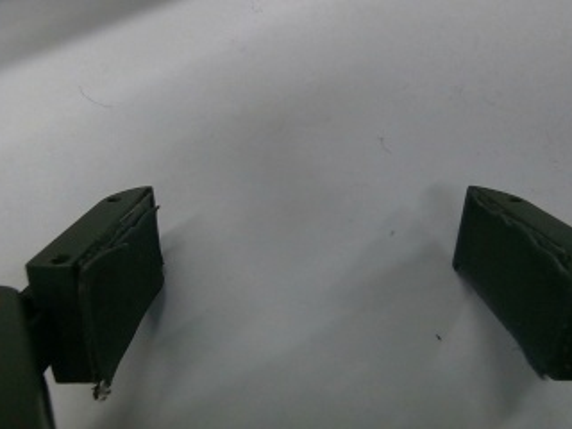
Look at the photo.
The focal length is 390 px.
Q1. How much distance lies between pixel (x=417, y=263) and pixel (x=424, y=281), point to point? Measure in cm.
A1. 0.5 cm

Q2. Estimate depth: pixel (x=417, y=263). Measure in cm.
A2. 10.7 cm

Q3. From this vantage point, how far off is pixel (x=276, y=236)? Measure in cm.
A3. 10.9 cm

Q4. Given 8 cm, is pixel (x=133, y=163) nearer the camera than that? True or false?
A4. false

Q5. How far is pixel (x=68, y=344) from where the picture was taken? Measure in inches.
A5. 2.5 in

